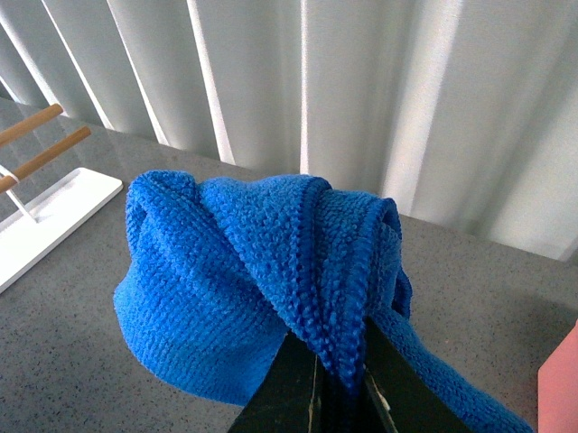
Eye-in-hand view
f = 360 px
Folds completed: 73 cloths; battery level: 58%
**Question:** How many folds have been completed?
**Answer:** 73 cloths

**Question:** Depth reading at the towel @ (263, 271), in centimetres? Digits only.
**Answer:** 8.2

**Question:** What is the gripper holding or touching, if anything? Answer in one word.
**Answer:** Cloth

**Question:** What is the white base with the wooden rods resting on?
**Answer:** It is resting on the dark grey surface.

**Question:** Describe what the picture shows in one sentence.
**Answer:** A bunched-up blue cloth is at the gripper above a dark grey surface, with a pale curtain or panel behind it, part of a white rack with wooden rods on the left and a pinkish-red object at the right edge.

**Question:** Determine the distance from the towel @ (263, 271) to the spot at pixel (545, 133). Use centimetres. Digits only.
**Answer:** 45.1

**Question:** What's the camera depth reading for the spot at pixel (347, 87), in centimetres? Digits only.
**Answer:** 46.7

